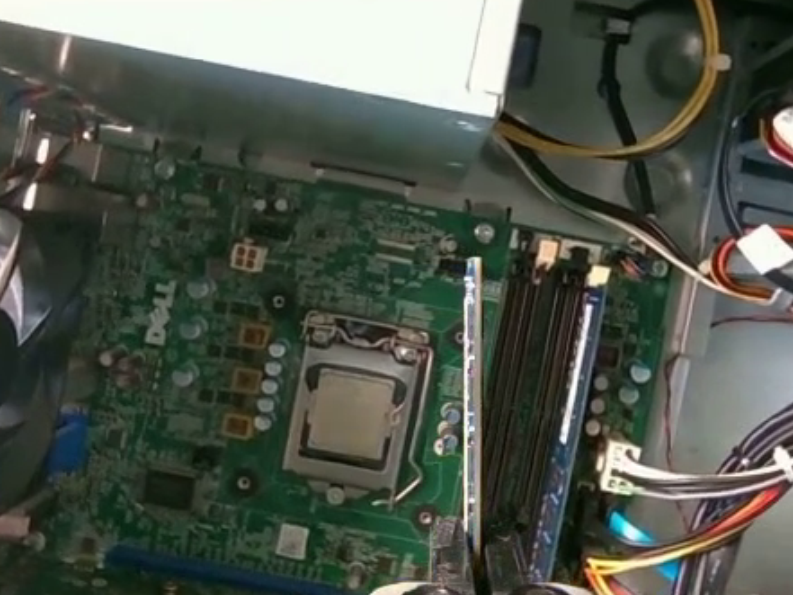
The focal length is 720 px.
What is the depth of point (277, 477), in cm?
29.1
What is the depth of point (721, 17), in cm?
29.9
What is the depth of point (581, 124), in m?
0.305
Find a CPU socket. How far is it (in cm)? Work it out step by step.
Pixel: (364, 381)
Edge pixels: (345, 490), (371, 323)
Apparent size = √((371 − 345)² + (490 − 323)²) = 169 px
Physical size ≈ 6.8 cm
Distance from the camera = focal length × physical size / apparent size = 720 × 6.8 / 169 = 29.0 cm
